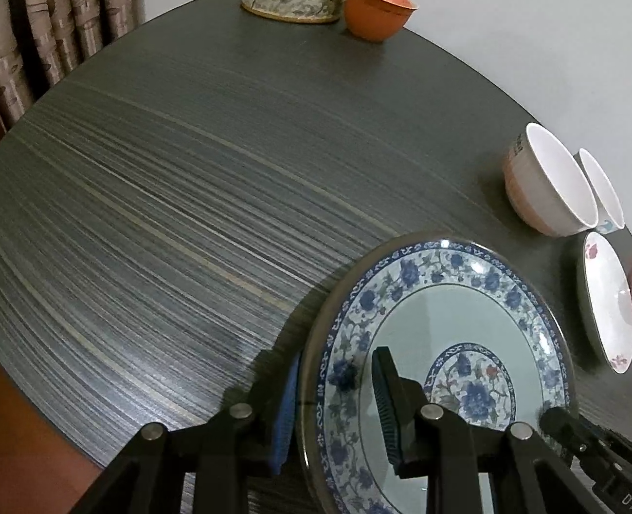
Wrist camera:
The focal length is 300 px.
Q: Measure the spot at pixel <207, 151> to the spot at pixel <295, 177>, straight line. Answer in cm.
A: about 6.2 centimeters
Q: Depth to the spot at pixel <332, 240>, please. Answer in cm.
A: about 17.6 centimeters
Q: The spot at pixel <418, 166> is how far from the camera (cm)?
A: about 22.1 centimeters
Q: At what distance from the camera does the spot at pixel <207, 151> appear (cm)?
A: about 18.0 centimeters
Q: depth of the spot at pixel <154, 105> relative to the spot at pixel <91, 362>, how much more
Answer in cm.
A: about 6.8 centimeters
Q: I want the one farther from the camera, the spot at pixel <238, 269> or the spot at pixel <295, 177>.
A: the spot at pixel <295, 177>
